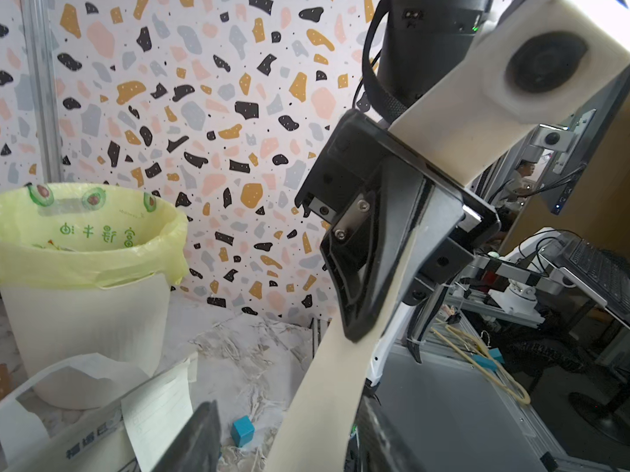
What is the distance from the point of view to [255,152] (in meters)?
0.701

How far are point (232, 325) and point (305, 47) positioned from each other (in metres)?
0.622

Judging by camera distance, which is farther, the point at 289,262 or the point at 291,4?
the point at 289,262

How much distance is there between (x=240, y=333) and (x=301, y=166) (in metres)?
0.411

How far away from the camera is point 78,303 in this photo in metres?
0.368

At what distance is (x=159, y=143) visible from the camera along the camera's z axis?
0.684m

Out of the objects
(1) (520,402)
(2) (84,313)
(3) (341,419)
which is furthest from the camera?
(1) (520,402)

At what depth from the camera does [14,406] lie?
0.236 metres

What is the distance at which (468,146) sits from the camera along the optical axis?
153 mm

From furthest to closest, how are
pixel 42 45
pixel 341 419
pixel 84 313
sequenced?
1. pixel 42 45
2. pixel 84 313
3. pixel 341 419

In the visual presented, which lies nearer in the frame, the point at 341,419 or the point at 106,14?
the point at 341,419

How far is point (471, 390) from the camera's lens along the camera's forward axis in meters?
0.771

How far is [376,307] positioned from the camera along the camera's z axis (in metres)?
0.113

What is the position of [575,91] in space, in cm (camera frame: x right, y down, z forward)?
(9.1, -4.7, 11.5)

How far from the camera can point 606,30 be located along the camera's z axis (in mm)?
100

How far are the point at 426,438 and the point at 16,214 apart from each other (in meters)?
0.835

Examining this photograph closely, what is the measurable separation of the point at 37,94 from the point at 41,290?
505mm

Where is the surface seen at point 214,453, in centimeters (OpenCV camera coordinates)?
(-3.1, 6.2, 8.4)

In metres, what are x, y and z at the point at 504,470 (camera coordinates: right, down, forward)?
(0.371, 0.435, 0.596)

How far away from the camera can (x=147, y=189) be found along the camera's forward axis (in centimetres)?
71.8

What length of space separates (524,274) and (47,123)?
113.7cm

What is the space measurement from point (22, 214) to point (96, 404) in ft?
1.040

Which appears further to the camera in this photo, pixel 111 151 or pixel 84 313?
pixel 111 151
